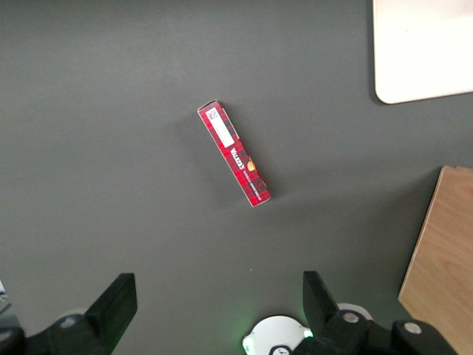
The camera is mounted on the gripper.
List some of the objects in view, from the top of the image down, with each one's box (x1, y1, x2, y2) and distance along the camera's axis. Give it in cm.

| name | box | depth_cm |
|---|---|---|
| white board | [373, 0, 473, 104] | 57.4 |
| red plaid box | [197, 100, 270, 207] | 51.9 |

